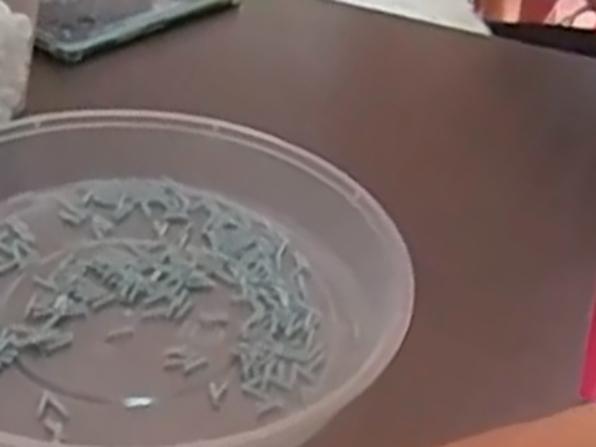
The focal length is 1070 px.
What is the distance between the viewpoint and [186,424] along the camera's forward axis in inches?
16.51

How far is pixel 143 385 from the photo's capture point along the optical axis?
43.8 centimetres

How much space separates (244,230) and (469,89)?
315mm

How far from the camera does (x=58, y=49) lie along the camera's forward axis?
0.671m

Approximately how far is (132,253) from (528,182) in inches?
15.83

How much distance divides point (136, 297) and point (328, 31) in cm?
37.5

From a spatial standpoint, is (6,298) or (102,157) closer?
(6,298)

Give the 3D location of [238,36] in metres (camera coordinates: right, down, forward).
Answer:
(-0.043, -0.136, 0.776)

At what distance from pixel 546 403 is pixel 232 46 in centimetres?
39.1

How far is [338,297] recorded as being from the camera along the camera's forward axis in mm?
498

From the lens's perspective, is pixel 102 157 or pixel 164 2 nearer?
pixel 102 157

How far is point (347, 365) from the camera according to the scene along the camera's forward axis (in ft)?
1.487

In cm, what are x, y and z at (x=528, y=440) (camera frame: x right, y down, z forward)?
(6.9, 6.5, 32.2)

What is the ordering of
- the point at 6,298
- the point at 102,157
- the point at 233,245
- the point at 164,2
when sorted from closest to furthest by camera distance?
the point at 6,298
the point at 233,245
the point at 102,157
the point at 164,2

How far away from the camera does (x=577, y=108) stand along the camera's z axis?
0.761 meters

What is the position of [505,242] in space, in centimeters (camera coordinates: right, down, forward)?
(16.2, 1.5, 84.3)

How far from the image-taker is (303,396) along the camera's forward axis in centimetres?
43.5

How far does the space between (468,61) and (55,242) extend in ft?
1.234

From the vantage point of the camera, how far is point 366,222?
0.501 metres

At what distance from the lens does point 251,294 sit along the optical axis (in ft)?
1.588

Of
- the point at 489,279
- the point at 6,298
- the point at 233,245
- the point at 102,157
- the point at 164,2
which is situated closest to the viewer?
the point at 6,298

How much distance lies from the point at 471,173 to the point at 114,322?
1.388ft

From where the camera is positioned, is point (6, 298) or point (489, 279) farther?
point (489, 279)
